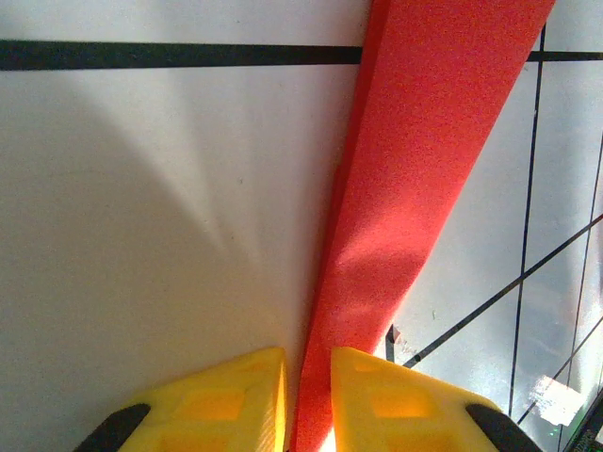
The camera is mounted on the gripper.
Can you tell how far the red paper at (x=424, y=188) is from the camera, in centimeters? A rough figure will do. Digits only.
11
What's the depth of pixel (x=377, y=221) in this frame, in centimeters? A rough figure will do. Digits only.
10
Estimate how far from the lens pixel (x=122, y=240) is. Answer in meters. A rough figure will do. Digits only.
0.06
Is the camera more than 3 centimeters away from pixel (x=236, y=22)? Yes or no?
yes
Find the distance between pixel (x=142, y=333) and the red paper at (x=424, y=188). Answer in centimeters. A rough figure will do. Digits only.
8
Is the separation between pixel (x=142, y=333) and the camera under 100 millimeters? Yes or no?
yes
